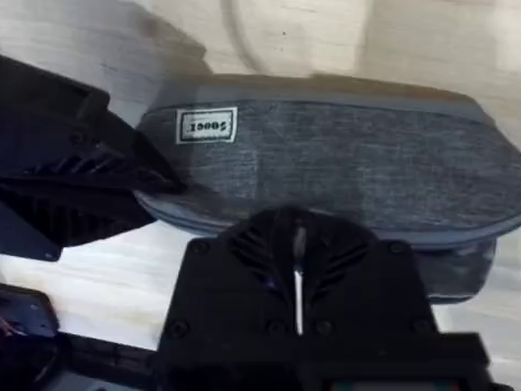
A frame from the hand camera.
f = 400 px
Question: Okay, and how long is the small white label in cm? Return JSON.
Answer: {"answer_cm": 3.6}

Question: Looking at the small white label, how wide is it in cm? Return JSON.
Answer: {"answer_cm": 2.0}

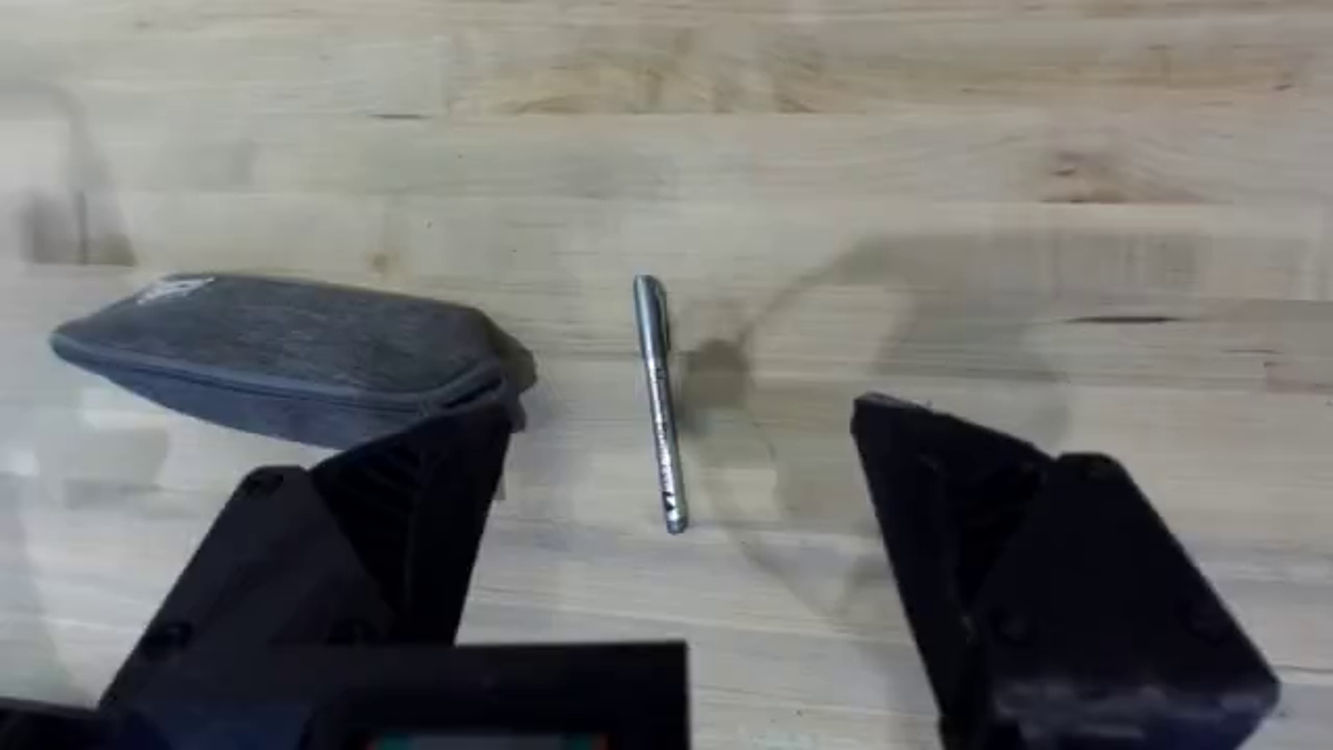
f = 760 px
Question: Looking at the pouch, how wide is it in cm? Return JSON.
Answer: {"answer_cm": 8.5}

